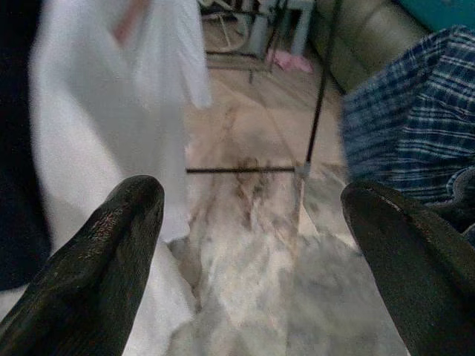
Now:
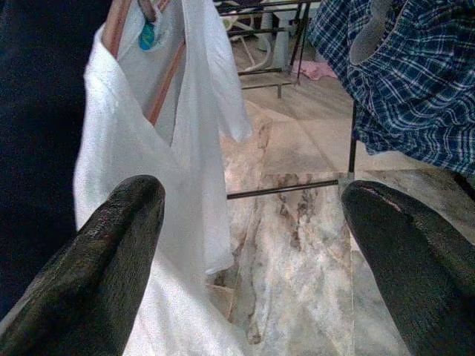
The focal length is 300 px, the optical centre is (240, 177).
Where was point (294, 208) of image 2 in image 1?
[250, 189]
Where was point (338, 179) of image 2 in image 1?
[295, 168]
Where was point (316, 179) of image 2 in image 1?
[275, 165]
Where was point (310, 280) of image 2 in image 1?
[256, 259]
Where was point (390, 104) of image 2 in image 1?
moved
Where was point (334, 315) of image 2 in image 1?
[274, 292]
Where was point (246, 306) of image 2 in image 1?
[190, 278]
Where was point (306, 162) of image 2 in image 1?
[268, 148]
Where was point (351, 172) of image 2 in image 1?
[308, 162]
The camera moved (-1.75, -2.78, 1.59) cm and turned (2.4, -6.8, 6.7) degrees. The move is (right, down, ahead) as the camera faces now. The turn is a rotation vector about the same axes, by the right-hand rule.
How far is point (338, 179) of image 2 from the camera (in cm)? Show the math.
In image 1: (295, 168)
Lens distortion: small
Without the rotation = (295, 168) rotated by (-2.4, 6.8, -6.7) degrees = (332, 172)
Shift in y = 172 - 179 = -7 px, too small to triangulate
Estimated depth: about 101.1 cm
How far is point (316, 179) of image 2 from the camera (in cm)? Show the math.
In image 1: (275, 165)
Lens distortion: small
Without the rotation = (275, 165) rotated by (-2.4, 6.8, -6.7) degrees = (311, 171)
Shift in y = 171 - 179 = -8 px, too small to triangulate
Estimated depth: about 105.8 cm
